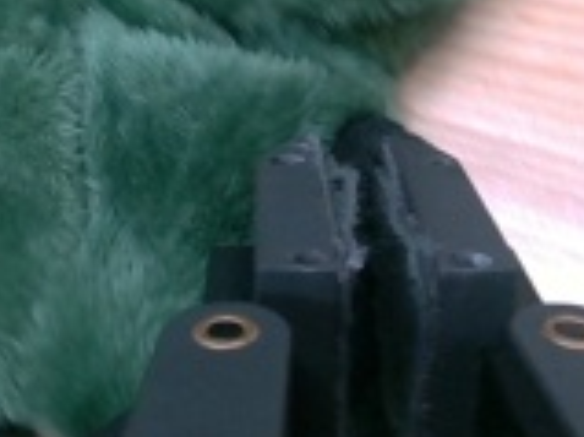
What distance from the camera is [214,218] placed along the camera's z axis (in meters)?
0.098

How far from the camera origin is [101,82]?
99 millimetres

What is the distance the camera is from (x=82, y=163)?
0.098m

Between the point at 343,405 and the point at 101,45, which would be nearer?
the point at 343,405

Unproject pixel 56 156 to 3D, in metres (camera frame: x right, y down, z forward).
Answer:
(-0.029, -0.008, 0.098)

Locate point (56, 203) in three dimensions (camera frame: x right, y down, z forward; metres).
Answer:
(-0.029, -0.002, 0.097)

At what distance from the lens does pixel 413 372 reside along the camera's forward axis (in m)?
0.079

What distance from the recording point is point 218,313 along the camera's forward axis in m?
0.072

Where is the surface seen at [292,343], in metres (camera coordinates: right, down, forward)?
(0.000, 0.012, 0.076)

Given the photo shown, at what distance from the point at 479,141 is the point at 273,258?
5.7 centimetres

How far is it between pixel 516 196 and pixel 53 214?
0.065m

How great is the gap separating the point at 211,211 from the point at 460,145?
44 millimetres

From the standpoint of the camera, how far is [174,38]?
0.105 meters

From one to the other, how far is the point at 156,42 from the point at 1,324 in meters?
0.040

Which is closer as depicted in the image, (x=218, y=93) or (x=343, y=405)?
(x=343, y=405)

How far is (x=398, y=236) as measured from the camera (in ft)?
0.272

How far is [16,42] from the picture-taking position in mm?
108

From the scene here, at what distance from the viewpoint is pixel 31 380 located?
94 millimetres

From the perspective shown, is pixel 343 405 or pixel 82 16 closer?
pixel 343 405

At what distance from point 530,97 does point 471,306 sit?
0.057 metres

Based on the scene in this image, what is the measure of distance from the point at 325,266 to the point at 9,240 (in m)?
0.044
